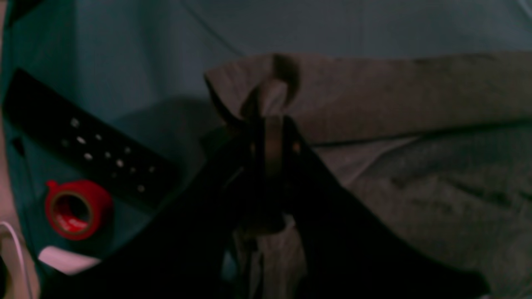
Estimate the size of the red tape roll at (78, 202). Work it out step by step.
Real span ≈ 5.4 cm
Opposite edges: (45, 211), (112, 209)
Apparent span = sqrt((112 - 45)^2 + (211 - 209)^2) = 67 px
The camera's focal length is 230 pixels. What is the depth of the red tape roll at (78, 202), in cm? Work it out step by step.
Distance = focal length * real span / apparent span = 230 * 5.4 / 67 = 18.5 cm
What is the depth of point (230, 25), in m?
0.165
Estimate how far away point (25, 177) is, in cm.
19.8
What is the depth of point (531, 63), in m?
0.141
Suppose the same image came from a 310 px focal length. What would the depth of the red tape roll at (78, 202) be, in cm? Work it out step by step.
Distance = focal length * real span / apparent span = 310 * 5.4 / 67 = 25.0 cm
